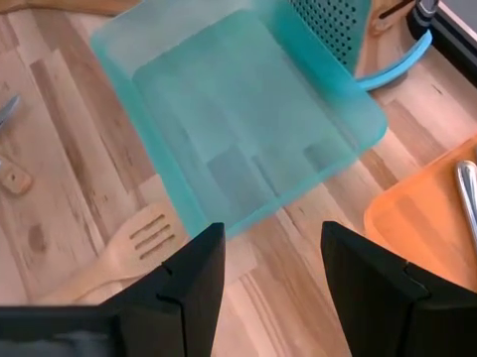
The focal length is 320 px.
In gripper-forward terms, how far away is the orange tray at (420,212) from the tips? I need it in mm. 173 mm
How far would my fingertips travel in a straight line to get to the green tray at (233,130)? I need it in mm. 253 mm
The orange tray at (420,212) is on the left or the right of the end effector? Right
